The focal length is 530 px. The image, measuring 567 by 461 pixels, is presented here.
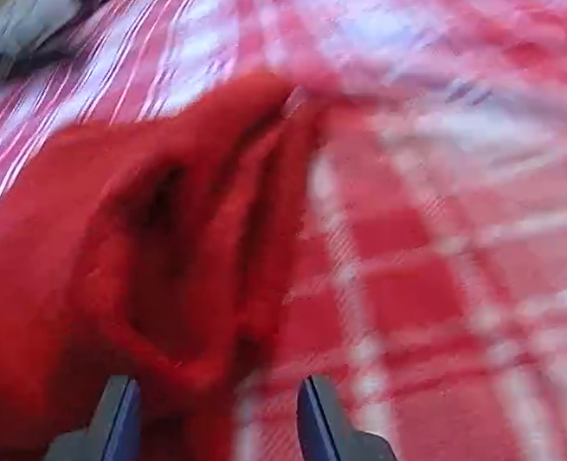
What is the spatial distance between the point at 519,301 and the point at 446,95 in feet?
0.494

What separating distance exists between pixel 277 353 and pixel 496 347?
7.4 cm

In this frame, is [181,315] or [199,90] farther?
[199,90]

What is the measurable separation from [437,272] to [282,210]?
7.9 cm

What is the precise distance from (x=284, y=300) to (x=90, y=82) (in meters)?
0.539

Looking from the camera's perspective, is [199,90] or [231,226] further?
[199,90]

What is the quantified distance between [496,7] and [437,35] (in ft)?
0.179

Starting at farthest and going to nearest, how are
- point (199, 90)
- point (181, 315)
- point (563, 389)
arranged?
point (199, 90) → point (181, 315) → point (563, 389)

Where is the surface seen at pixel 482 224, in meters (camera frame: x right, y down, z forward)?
(0.074, -0.002, 0.187)

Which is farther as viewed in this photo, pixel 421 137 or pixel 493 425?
pixel 421 137

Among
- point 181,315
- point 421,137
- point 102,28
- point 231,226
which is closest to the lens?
point 181,315

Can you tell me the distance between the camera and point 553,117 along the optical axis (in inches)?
8.65

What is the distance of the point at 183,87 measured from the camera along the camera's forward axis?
439 millimetres

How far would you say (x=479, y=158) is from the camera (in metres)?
0.220

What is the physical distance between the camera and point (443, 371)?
0.480 ft

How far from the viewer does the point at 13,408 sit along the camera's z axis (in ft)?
0.496

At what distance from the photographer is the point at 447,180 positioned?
0.217 meters

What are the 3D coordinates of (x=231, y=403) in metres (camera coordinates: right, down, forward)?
(-0.016, 0.057, 0.168)

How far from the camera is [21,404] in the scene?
15.0 cm

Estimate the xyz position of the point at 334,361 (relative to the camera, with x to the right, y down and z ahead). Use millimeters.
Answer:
(17, 42, 167)

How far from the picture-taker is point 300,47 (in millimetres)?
399

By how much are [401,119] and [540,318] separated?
0.153 m

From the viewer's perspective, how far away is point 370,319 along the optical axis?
0.574 ft
